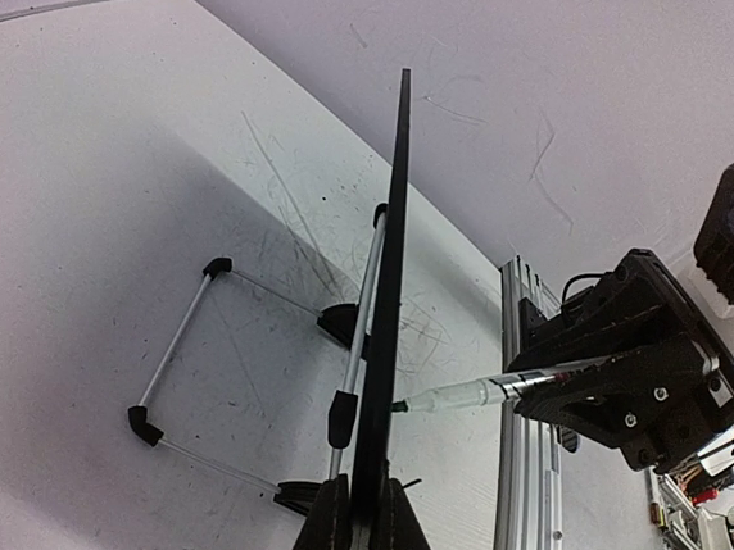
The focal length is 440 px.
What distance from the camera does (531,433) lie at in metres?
0.479

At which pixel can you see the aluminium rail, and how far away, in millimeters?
(530, 485), 420 millimeters

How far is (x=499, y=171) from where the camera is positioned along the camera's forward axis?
2.140 ft

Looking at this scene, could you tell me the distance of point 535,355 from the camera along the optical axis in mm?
156

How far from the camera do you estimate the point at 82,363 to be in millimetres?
215

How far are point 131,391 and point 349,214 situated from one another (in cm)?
32.5

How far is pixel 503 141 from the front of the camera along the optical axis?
0.626m

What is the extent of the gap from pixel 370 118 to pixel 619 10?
417mm

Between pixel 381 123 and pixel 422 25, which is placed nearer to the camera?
pixel 422 25

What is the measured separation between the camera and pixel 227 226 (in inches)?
14.12

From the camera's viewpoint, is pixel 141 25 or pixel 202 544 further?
pixel 141 25

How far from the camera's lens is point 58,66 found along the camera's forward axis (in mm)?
310

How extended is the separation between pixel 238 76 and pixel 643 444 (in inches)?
22.25

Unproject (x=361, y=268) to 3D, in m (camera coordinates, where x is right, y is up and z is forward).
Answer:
(-0.006, 0.007, 0.455)

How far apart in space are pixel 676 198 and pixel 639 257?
586 millimetres

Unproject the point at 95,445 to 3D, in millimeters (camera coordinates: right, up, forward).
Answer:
(-148, -94, 195)

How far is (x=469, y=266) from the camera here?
2.115ft

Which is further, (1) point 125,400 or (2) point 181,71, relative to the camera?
(2) point 181,71
